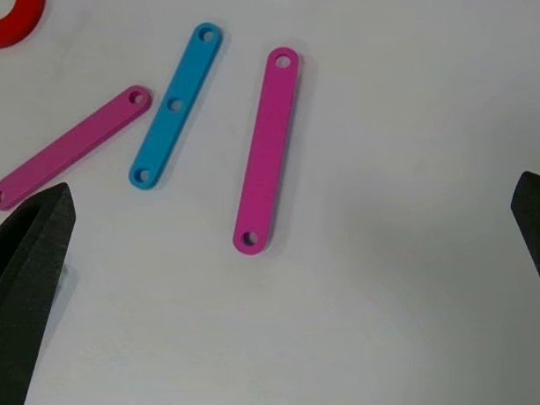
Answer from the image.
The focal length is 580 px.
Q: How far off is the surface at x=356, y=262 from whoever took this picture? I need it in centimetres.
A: It's 34.2 centimetres away.
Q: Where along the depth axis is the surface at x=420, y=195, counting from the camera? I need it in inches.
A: I'd estimate 13.7 inches.
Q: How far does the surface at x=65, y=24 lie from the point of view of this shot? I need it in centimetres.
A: Approximately 40.6 centimetres.
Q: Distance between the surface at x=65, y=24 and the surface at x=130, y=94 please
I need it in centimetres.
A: It comes to 8.1 centimetres.
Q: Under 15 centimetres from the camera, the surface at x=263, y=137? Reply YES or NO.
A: NO
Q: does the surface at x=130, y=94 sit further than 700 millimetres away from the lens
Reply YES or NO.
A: NO
